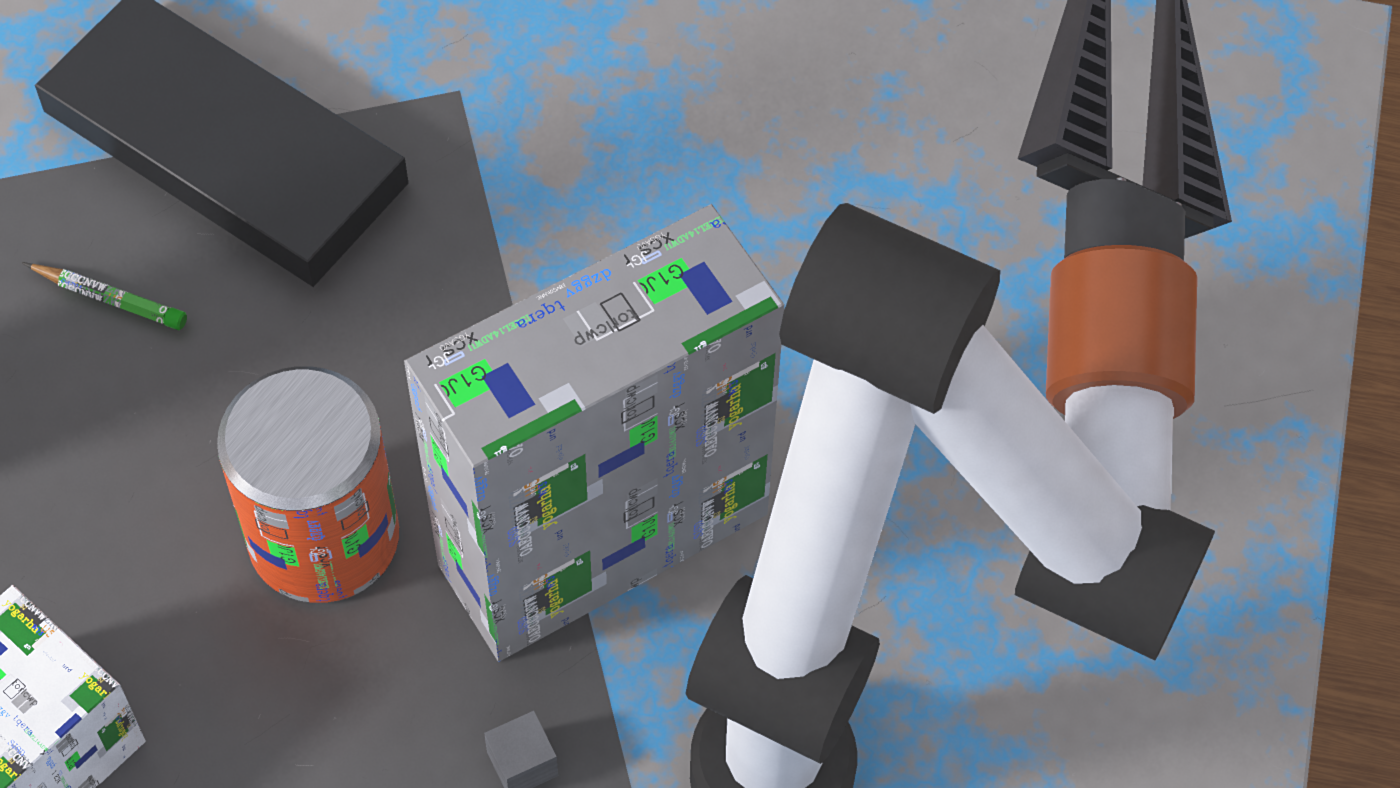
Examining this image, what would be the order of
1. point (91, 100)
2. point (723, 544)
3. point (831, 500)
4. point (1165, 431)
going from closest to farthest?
point (831, 500) < point (1165, 431) < point (723, 544) < point (91, 100)

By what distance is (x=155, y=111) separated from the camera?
4.621 feet

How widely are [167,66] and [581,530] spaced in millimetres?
383

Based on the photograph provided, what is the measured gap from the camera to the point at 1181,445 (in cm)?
135.2

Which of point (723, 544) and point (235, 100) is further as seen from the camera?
point (235, 100)

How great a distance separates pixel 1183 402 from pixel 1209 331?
264 mm

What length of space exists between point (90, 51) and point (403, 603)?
13.99 inches

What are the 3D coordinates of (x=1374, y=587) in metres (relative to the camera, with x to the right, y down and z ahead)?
(0.524, 0.150, 2.096)

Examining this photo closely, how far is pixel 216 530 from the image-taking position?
1.322m

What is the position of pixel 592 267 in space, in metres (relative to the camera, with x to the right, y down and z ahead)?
(-0.046, -0.054, 1.157)

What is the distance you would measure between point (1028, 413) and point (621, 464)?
0.736 ft

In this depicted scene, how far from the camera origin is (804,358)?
54.07 inches

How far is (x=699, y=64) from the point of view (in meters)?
1.460

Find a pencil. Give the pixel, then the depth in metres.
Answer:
[113, 296], 1.374 metres

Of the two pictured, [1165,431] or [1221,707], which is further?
[1221,707]

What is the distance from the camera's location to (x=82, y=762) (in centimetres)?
122.8

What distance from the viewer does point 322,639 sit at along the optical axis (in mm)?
1295

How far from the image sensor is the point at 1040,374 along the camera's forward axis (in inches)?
53.97
